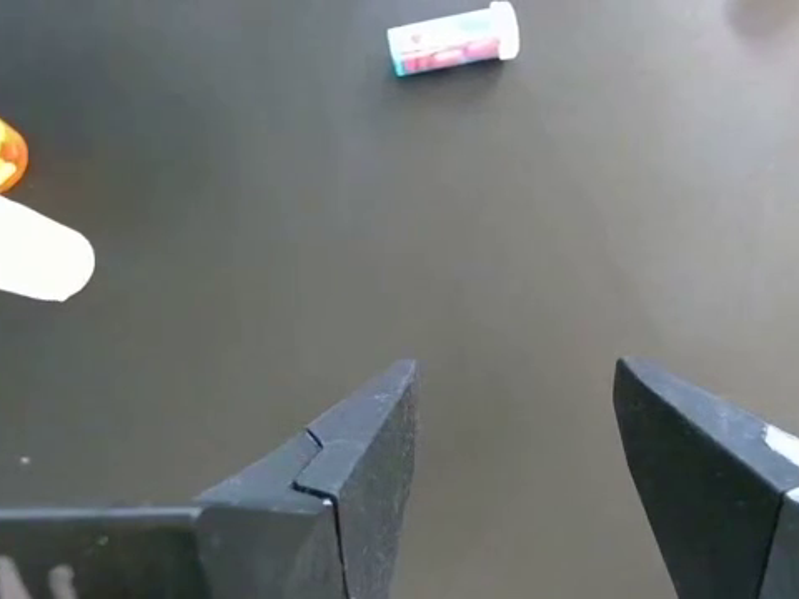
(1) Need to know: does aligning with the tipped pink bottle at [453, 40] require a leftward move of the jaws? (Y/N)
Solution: Y
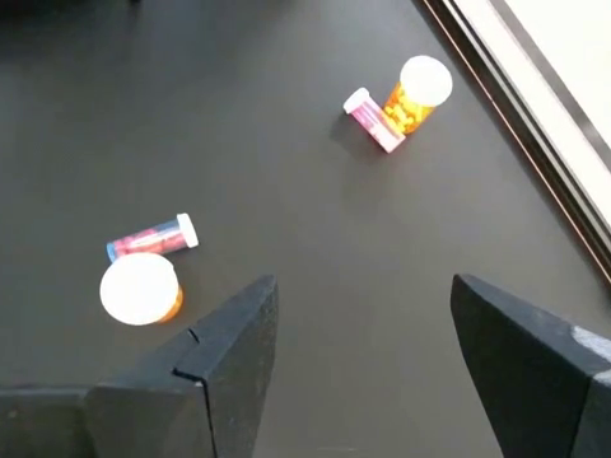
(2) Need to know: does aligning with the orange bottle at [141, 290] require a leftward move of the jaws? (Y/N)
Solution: Y
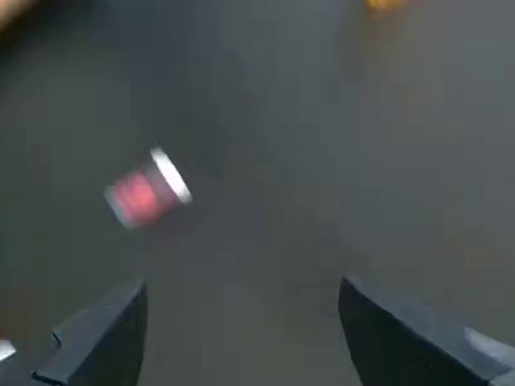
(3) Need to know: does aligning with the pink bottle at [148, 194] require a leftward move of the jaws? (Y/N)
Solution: Y
